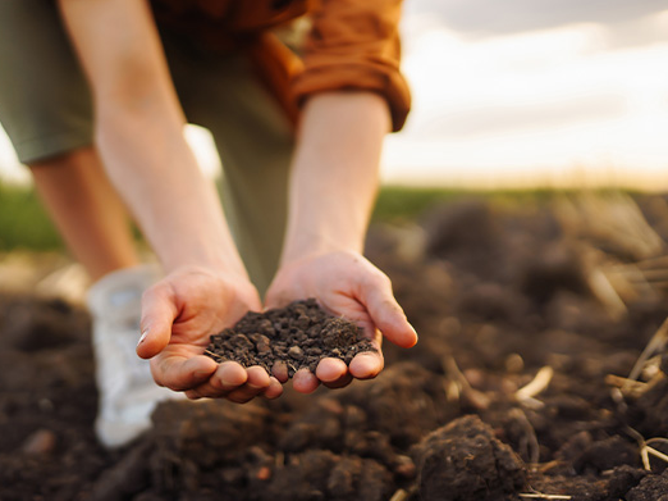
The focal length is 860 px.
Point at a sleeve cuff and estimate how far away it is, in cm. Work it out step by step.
Location: (357, 81)
Edge pixels: (298, 74), (410, 96)
Span in the image = sqrt((410 - 298)^2 + (96 - 74)^2) = 114 px
Physical span: about 11.0 cm
Depth = focal length * physical span / span in the image = 860 * 11.0 / 114 = 83.0 cm
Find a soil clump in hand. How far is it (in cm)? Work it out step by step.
Location: (288, 338)
Edge pixels: (207, 346), (370, 341)
Span in the image = sqrt((370 - 207)^2 + (346 - 341)^2) = 163 px
Physical span: about 12.9 cm
Depth = focal length * physical span / span in the image = 860 * 12.9 / 163 = 68.1 cm
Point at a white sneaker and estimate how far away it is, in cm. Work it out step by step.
Location: (122, 358)
Edge pixels: (119, 271), (124, 443)
Span in the image = sqrt((124 - 119)^2 + (443 - 271)^2) = 172 px
Physical span: about 18.5 cm
Depth = focal length * physical span / span in the image = 860 * 18.5 / 172 = 92.5 cm
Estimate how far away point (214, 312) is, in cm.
71.2
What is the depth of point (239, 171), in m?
1.134
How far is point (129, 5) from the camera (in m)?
0.795
